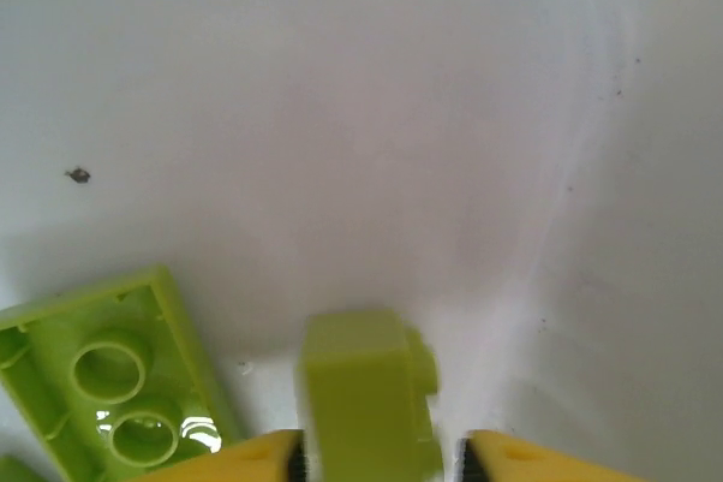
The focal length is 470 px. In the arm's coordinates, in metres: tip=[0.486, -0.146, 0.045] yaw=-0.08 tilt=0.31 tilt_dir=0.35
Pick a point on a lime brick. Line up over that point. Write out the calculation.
Lime brick: pixel (360, 408)
Going straight down, the gripper lands at: (384, 451)
Gap right in the picture ≈ -0.006 m
Gap up in the picture ≈ 0.016 m
Picture right, in the arm's axes = (cos(yaw), sin(yaw)) = (cos(-0.08), sin(-0.08)) = (0.997, -0.080)
Picture up, in the arm's axes = (-sin(yaw), cos(yaw)) = (0.080, 0.997)
Move = gap right × picture right + gap up × picture up = -0.006 × (0.997, -0.080) + 0.016 × (0.080, 0.997) = (-0.005, 0.016) m
Goal = tip + move = (0.486, -0.146) + (-0.005, 0.016) = (0.481, -0.130) m
Distance to move = √((-0.005)² + 0.016²) = 0.017 m
Lined up already (within 0.02 m)? 0.017 < 0.02, so yes
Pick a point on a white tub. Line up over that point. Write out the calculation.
White tub: pixel (360, 131)
Going straight down, the gripper lands at: (384, 451)
Gap right in the picture ≈ 0.002 m
Gap up in the picture ≈ 0.060 m
Picture right, in the arm's axes = (cos(yaw), sin(yaw)) = (cos(-0.08), sin(-0.08)) = (0.997, -0.080)
Picture up, in the arm's axes = (-sin(yaw), cos(yaw)) = (0.080, 0.997)
Move = gap right × picture right + gap up × picture up = 0.002 × (0.997, -0.080) + 0.060 × (0.080, 0.997) = (0.007, 0.060) m
Goal = tip + move = (0.486, -0.146) + (0.007, 0.060) = (0.493, -0.086) m
Distance to move = √(0.007² + 0.060²) = 0.060 m
Lined up already (within 0.02 m)? 0.060 ≥ 0.02, so no
